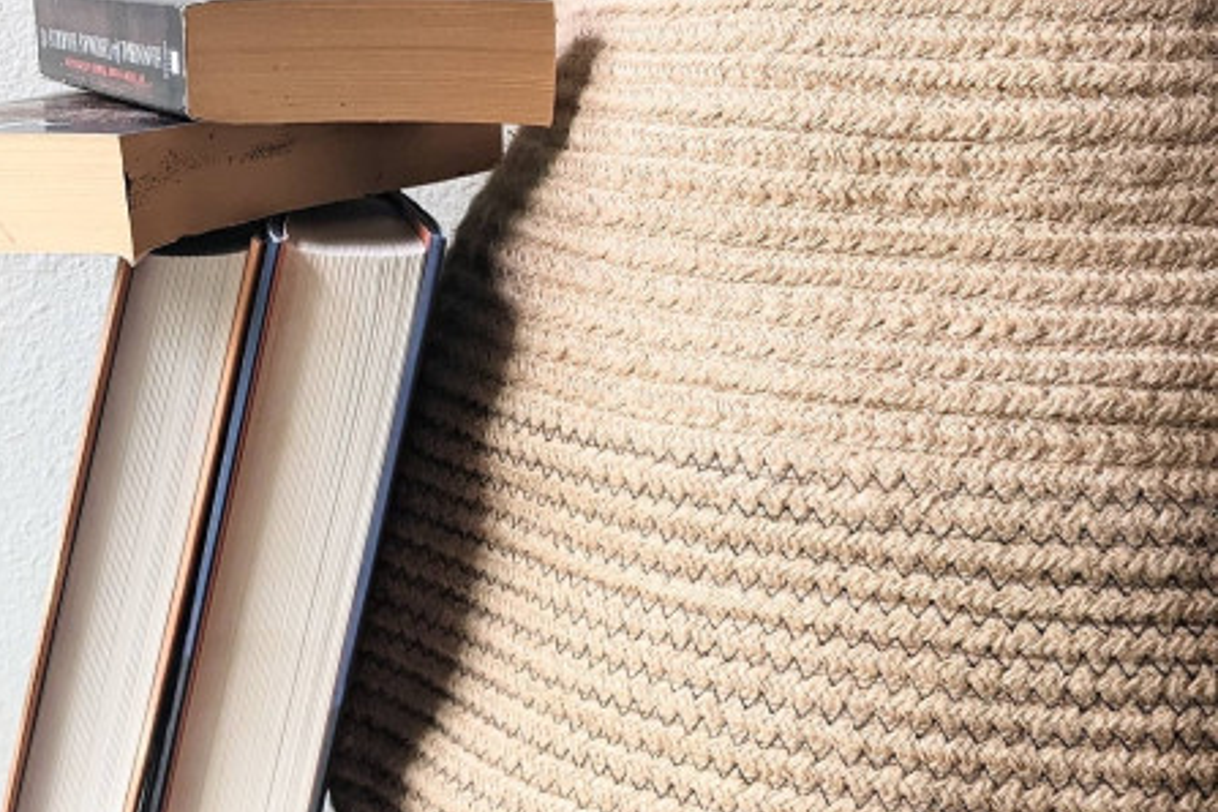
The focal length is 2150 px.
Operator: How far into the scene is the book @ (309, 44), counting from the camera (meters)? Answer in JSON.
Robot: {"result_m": 0.590}
